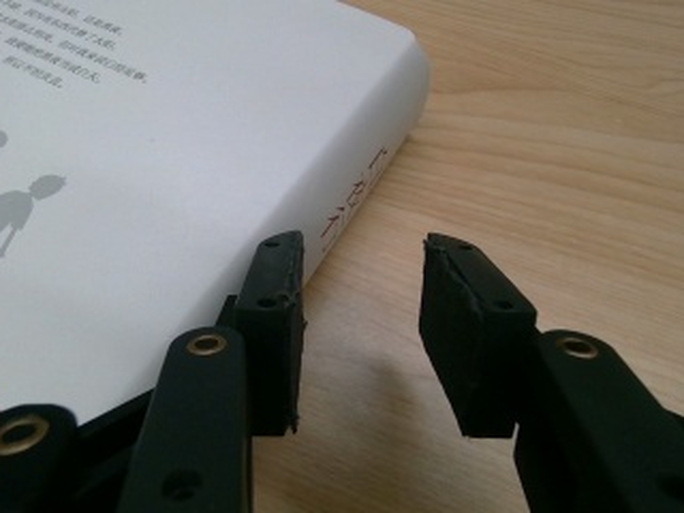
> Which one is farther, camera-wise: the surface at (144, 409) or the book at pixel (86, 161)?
The book at pixel (86, 161) is further.
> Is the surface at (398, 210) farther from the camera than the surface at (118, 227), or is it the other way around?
The surface at (398, 210) is farther.
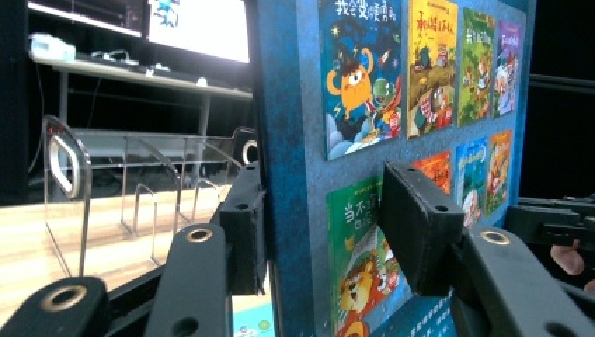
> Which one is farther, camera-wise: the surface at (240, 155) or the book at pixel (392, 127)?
The surface at (240, 155) is further.
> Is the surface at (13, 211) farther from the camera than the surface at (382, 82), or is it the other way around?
The surface at (13, 211) is farther.
